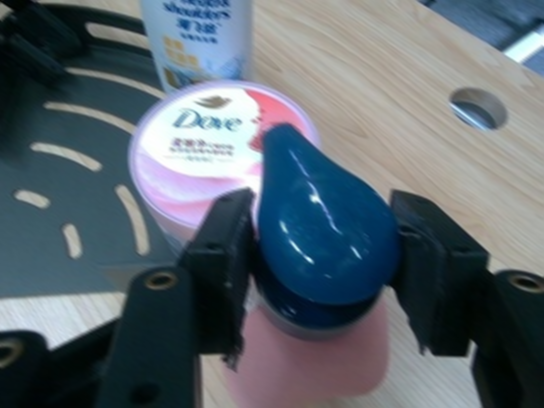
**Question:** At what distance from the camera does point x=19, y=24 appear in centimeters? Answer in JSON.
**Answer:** {"value_cm": 28}

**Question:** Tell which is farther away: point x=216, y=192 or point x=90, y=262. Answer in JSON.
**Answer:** {"value": "point x=90, y=262"}

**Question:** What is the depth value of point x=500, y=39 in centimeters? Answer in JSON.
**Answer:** {"value_cm": 137}

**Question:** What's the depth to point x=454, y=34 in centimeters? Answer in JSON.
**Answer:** {"value_cm": 36}

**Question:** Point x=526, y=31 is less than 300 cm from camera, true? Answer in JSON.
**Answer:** {"value": true}

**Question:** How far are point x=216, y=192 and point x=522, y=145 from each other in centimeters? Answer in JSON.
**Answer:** {"value_cm": 26}

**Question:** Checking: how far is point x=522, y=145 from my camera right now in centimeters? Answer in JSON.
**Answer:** {"value_cm": 29}

